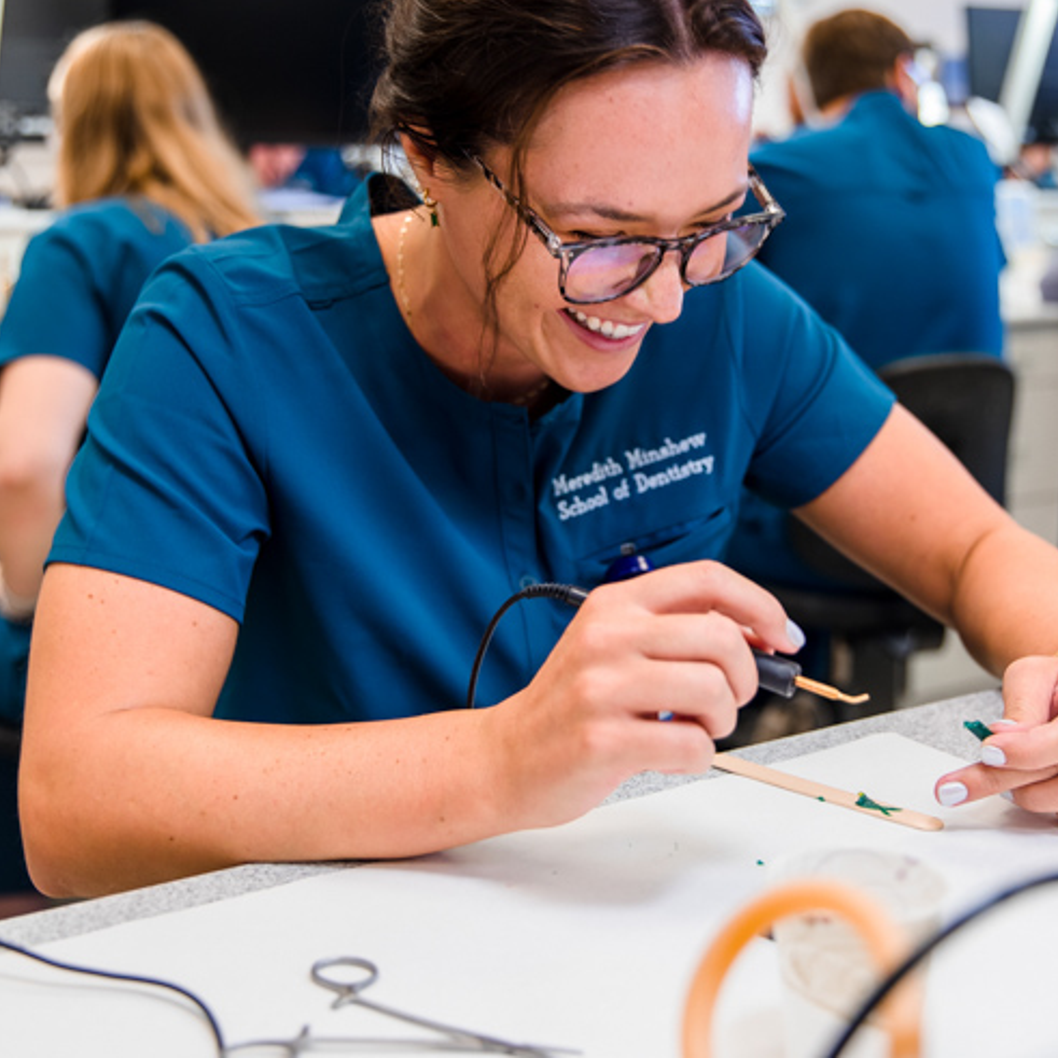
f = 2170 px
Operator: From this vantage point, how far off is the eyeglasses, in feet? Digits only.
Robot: 3.9
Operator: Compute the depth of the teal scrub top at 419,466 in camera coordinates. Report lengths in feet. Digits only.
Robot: 4.2
